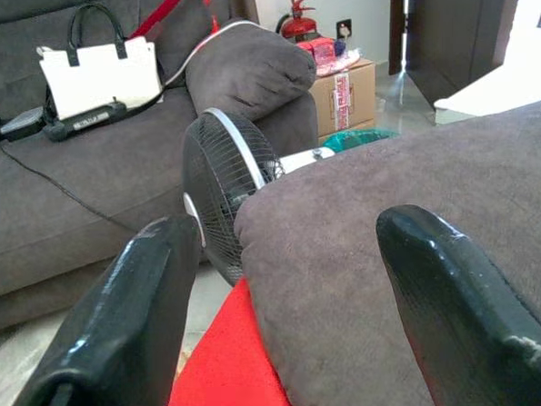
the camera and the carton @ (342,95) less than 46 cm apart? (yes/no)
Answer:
No
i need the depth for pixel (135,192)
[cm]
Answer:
From the viewpoint of this photo, pixel (135,192) is 79.3 cm away.
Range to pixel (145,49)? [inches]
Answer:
The estimated depth of pixel (145,49) from the camera is 38.5 in.
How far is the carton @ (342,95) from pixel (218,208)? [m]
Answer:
The direct distance between the carton @ (342,95) and pixel (218,208) works out to 0.640 m.
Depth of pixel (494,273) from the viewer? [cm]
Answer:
Pixel (494,273) has a depth from the camera of 6.7 cm.
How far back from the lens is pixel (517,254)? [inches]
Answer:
In camera coordinates, pixel (517,254) has a depth of 12.0 in.
